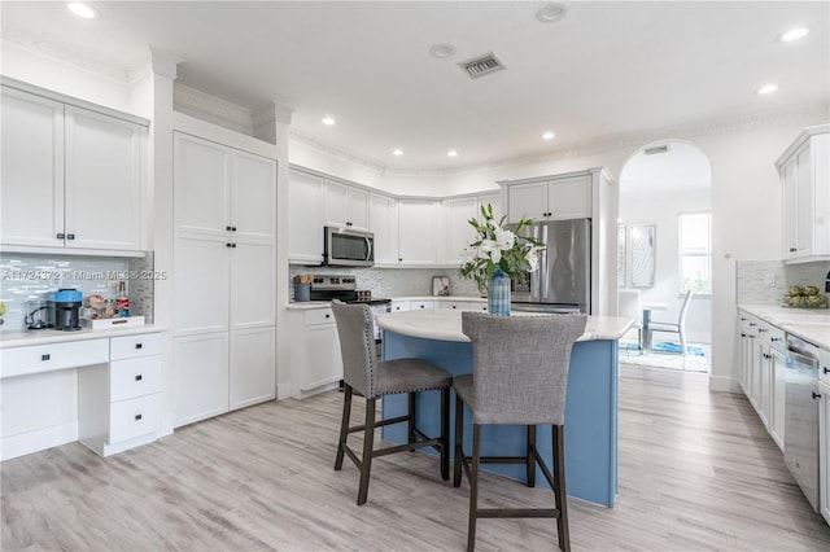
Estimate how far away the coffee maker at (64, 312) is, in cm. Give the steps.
Edge pixels: (65, 288), (65, 330)
True size: about 27.6 cm
Apparent size = 330 - 288 = 42 px
Focal length: about 400 px
Depth = focal length * true size / apparent size = 400 * 27.6 / 42 = 262.9 cm
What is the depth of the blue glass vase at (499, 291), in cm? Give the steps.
Edge pixels: (498, 266), (498, 315)
True size: about 27.2 cm
Apparent size = 315 - 266 = 49 px
Depth = focal length * true size / apparent size = 400 * 27.2 / 49 = 222.0 cm
